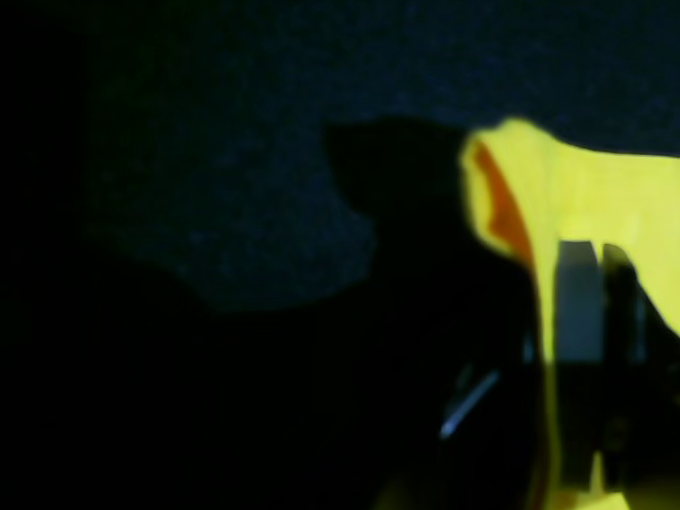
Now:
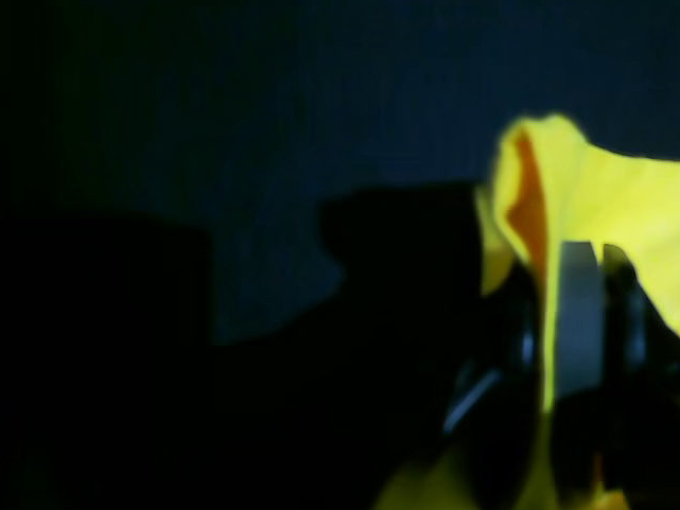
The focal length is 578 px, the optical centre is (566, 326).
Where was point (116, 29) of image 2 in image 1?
out of view
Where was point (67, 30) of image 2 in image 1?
out of view
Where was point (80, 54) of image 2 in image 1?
out of view
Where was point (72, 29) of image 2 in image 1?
out of view
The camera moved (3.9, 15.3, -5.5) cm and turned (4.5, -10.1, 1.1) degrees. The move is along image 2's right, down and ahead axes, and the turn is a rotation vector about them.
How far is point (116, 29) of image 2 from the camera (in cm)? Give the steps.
Match in image 1: out of view, so can't triangulate
Estimated depth ≈ 14.0 cm
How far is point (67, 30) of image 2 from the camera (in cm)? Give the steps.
Match in image 1: out of view, so can't triangulate
Estimated depth ≈ 13.6 cm
